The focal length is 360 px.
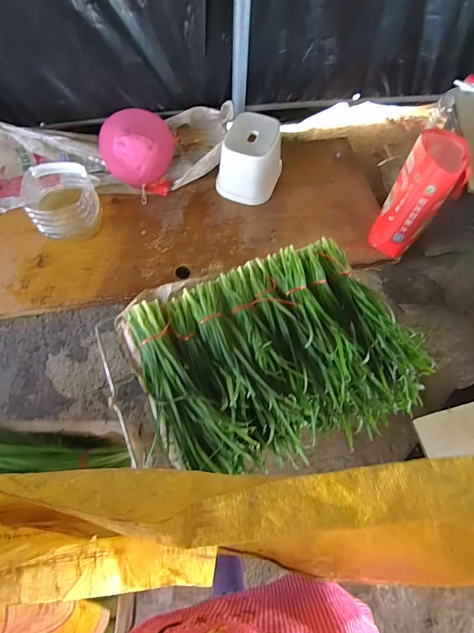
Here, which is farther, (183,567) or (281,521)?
(183,567)

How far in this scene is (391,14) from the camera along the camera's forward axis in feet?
4.509

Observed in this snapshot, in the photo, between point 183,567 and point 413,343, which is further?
point 413,343

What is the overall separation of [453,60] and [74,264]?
6.034ft

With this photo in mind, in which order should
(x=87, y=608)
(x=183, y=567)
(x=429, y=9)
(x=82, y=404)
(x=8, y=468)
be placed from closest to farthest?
1. (x=183, y=567)
2. (x=87, y=608)
3. (x=8, y=468)
4. (x=82, y=404)
5. (x=429, y=9)

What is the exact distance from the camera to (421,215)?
1.280 metres

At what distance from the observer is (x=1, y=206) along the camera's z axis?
1.510 metres

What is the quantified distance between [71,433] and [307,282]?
0.710 metres

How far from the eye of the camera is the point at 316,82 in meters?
1.583

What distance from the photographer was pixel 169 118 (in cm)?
160.6

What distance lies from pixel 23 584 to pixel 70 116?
1.698 m

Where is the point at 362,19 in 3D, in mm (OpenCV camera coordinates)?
(488, -1155, 1388)

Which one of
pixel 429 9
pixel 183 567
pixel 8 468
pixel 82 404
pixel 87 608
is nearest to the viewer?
pixel 183 567

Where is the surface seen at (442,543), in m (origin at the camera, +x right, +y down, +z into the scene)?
(0.214, 0.237, 0.372)

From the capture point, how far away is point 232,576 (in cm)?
99.5

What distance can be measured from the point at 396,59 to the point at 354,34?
23.2 centimetres

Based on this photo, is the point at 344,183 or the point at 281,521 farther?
the point at 344,183

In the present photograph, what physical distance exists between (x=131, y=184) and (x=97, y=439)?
3.719 feet

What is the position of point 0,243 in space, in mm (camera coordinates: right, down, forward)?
(-968, -300, 1462)

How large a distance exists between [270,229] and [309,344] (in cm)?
75.0

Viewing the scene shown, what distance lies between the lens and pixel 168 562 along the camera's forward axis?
0.395 metres

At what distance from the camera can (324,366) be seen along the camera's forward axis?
2.836 ft

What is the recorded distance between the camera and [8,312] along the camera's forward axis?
136.2cm
